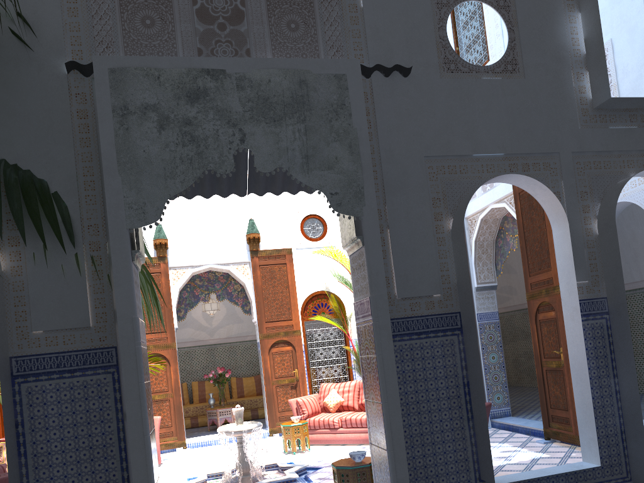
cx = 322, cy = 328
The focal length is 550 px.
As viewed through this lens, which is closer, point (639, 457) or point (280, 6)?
point (280, 6)

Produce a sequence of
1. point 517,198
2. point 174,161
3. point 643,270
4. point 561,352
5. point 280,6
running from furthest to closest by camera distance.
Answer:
point 643,270
point 517,198
point 561,352
point 280,6
point 174,161

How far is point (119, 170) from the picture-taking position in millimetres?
2444

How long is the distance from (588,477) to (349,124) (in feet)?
7.80

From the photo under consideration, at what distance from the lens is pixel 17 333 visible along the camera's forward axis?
2570 millimetres

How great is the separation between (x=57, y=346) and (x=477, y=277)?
4756 mm

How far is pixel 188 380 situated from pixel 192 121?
7350mm

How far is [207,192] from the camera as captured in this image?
348cm

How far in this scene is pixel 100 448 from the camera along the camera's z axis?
8.58ft

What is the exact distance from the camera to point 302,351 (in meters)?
7.50

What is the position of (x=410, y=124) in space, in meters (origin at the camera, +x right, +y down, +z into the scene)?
(0.49, -1.14, 3.08)

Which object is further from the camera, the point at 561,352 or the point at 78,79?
the point at 561,352

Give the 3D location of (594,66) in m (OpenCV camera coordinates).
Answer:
(1.64, -1.58, 3.32)

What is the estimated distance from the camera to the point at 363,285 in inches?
109

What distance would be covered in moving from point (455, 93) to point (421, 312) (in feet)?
4.22

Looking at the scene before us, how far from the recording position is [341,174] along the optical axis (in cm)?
267

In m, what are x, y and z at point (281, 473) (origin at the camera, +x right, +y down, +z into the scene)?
(-0.37, 1.34, 5.09)

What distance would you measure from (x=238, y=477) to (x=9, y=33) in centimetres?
362

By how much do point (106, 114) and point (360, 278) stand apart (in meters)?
1.39

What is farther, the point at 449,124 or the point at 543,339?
the point at 543,339

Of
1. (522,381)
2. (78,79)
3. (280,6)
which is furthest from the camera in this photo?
(522,381)

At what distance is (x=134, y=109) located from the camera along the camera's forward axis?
246cm

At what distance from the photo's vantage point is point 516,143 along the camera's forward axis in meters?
3.22
